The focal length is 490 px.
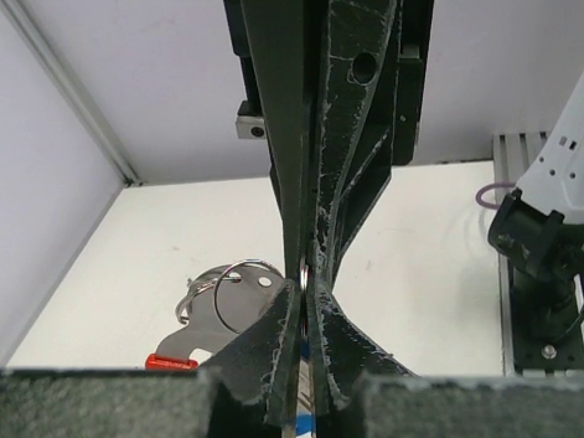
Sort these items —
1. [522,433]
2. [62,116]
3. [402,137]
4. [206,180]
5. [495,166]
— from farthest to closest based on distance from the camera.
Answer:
[206,180] > [62,116] > [495,166] > [402,137] > [522,433]

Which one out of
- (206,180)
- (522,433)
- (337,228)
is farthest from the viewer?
(206,180)

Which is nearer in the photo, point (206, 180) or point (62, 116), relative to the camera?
point (62, 116)

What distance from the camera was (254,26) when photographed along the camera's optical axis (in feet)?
0.50

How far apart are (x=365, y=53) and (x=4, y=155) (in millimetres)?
805

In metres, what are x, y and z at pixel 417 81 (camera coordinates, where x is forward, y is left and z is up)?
(0.181, -0.047, 0.051)

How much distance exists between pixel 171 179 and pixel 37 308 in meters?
0.36

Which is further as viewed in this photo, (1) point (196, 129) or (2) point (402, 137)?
(1) point (196, 129)

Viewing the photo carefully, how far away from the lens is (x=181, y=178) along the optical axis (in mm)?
1023

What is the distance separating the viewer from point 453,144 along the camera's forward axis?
2.659 ft

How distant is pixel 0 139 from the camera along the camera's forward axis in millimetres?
788

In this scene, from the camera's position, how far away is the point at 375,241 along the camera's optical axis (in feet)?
2.27

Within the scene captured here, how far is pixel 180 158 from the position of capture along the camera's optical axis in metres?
0.98

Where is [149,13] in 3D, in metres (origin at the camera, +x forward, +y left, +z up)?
(0.748, 0.217, 0.313)

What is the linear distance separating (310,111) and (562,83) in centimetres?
67.7

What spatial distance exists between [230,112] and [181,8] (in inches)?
7.42

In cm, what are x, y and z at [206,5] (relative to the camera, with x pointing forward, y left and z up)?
(71.4, 12.4, 31.0)

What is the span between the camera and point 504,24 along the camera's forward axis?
0.65 meters

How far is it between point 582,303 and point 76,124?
0.88 meters

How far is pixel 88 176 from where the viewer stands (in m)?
0.96

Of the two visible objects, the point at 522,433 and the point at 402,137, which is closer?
the point at 522,433

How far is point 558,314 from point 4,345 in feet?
2.60

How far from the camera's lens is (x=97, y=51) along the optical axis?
0.83 metres
